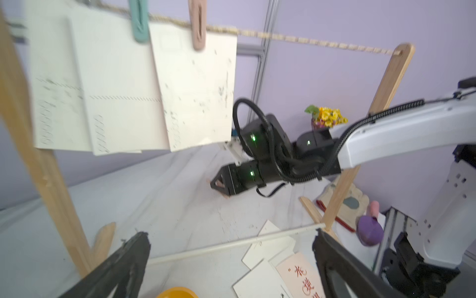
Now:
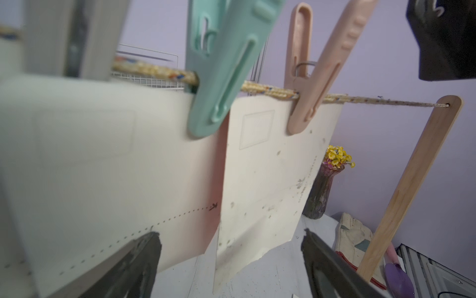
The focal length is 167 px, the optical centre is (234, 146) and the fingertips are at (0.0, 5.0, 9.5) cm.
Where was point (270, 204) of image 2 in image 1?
[200, 101]
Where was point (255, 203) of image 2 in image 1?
[186, 94]
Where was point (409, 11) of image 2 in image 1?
out of view
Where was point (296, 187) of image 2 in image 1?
[218, 93]
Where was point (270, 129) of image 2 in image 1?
[180, 43]
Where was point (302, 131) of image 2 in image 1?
[204, 49]
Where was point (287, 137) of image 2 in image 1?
[196, 52]
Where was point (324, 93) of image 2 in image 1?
[202, 21]
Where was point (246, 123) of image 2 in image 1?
[162, 36]
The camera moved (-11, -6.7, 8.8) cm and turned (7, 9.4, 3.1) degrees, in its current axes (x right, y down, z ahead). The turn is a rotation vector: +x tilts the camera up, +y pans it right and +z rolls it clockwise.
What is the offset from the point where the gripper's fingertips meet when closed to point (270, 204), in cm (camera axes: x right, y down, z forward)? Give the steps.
In image 1: (200, 101)
Lens distortion: small
Without the rotation = (200, 101) rotated by (-7, -9.4, -3.1) degrees = (169, 123)
Disparity in x = 169 − 270 = -101 px
Pixels from centre = 169 − 234 = -65 px
Depth = (focal length × move right − pixels from centre × move ahead) / disparity = (167 × (-11) − (-65) × 8.8) / (-101) = (-1837 − (-572)) / (-101) = -1265 / (-101) = 12.5 cm
Right of the camera ≈ 2.8 cm
Down from the camera ≈ 4.1 cm
Offset = (right, down, depth) − fingertips = (2.8, 4.1, 12.5) − (0.0, 5.0, 9.5) = (2.8, -0.9, 3.0) cm
Between the fingers? no
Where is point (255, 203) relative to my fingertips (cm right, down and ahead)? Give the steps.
In image 1: (186, 94)
Lens distortion: small
Without the rotation = (186, 94) rotated by (-7, -9.4, -3.1) degrees = (154, 117)
Disparity in x = 154 − 255 = -101 px
Pixels from centre = 154 − 234 = -80 px
Depth = (focal length × move right − pixels from centre × move ahead) / disparity = (167 × (-11) − (-80) × 8.8) / (-101) = (-1837 − (-704)) / (-101) = -1133 / (-101) = 11.2 cm
Right of the camera ≈ 1.5 cm
Down from the camera ≈ 3.6 cm
Offset = (right, down, depth) − fingertips = (1.5, 3.6, 11.2) − (0.0, 5.0, 9.5) = (1.5, -1.4, 1.7) cm
Between the fingers? no
